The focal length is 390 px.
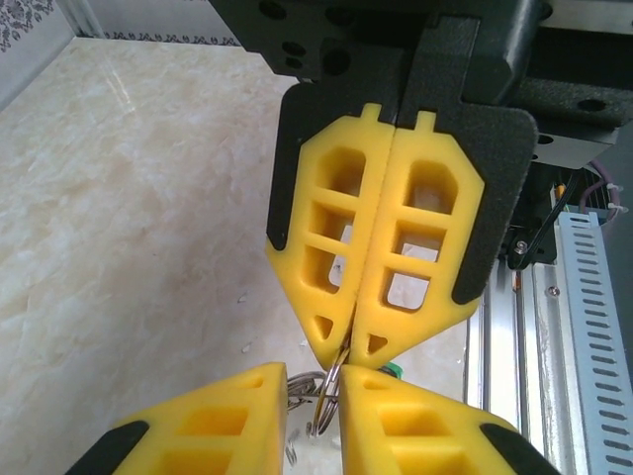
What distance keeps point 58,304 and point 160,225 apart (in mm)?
133

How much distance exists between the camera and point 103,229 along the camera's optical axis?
45.7cm

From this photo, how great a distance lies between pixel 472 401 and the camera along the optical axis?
321 millimetres

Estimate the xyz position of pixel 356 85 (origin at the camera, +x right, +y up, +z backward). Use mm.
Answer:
(10, 33, -82)

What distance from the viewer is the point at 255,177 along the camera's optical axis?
481 mm

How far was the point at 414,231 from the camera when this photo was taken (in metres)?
0.086

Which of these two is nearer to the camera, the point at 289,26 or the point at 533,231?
the point at 289,26

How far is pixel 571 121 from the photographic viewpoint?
103mm

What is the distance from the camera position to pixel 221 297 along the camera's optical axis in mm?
394

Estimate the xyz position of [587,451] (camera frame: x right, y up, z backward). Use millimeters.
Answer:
(213, -162, -295)

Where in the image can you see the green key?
[393,371]

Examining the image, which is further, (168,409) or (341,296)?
(341,296)

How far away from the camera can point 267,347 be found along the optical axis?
0.362 meters

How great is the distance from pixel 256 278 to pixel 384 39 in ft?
1.105

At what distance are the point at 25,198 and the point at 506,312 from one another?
0.579 metres

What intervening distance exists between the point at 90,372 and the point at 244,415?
14.20 inches

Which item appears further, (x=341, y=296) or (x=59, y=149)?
(x=59, y=149)

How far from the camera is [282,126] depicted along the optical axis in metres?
0.089
